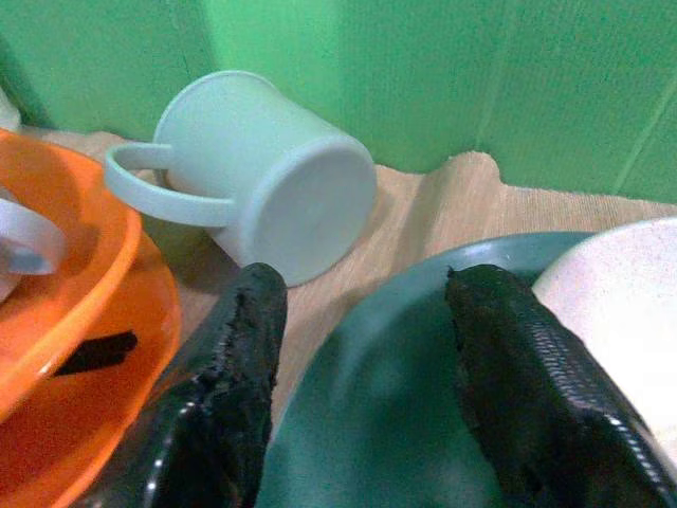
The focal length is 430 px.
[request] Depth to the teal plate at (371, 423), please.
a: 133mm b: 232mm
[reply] a
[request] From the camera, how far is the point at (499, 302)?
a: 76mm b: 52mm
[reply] a
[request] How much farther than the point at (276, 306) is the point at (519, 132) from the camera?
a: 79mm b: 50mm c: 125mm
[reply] c
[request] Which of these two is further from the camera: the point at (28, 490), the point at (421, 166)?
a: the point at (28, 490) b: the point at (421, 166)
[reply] b
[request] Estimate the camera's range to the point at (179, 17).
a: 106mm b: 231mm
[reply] b
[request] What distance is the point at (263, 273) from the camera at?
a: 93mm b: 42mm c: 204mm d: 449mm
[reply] a
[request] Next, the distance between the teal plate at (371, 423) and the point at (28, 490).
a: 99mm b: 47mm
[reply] a
